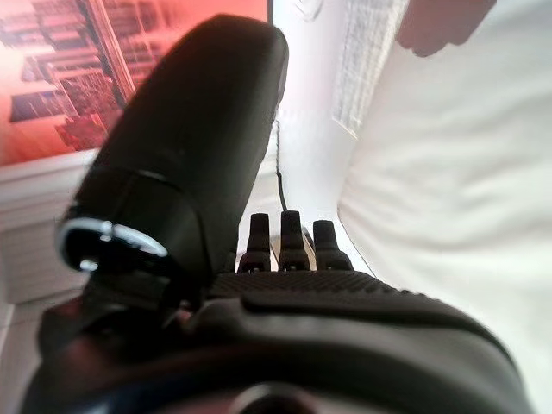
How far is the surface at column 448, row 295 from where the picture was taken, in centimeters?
Estimated at 40 cm.
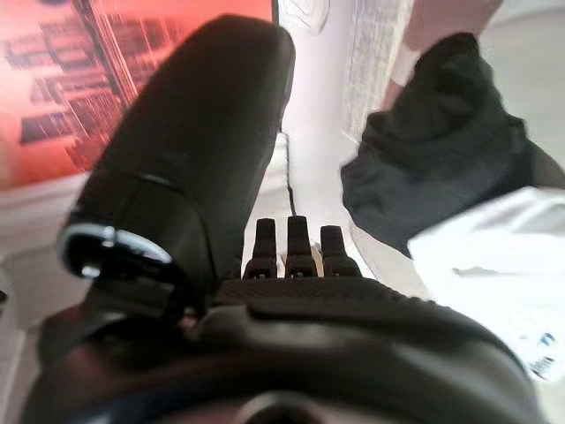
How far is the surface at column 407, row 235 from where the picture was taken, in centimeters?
Estimated at 38 cm.
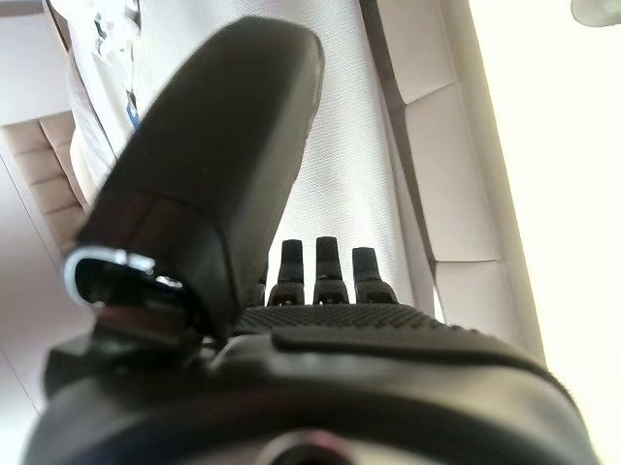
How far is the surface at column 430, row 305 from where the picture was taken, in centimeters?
Estimated at 47 cm.
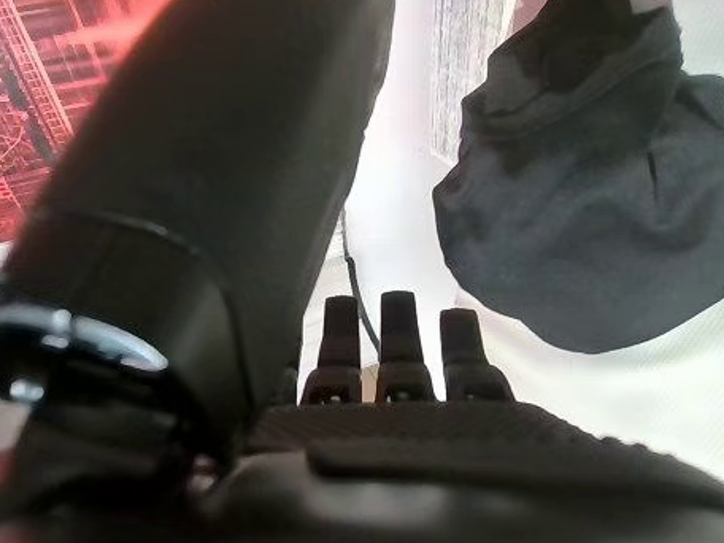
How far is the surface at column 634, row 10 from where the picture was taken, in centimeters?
Estimated at 37 cm.
